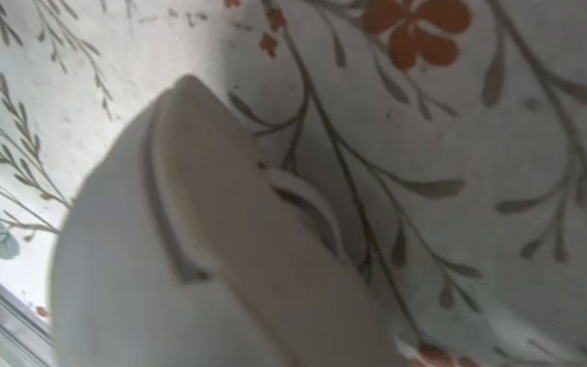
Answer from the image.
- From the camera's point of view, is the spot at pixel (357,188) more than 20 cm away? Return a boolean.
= false
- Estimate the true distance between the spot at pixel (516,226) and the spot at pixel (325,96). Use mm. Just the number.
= 38
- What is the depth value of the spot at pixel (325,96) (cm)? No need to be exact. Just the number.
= 9
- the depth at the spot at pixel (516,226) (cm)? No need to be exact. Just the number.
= 8
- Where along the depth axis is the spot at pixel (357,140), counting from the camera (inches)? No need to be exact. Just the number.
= 3
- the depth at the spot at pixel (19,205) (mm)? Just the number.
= 168
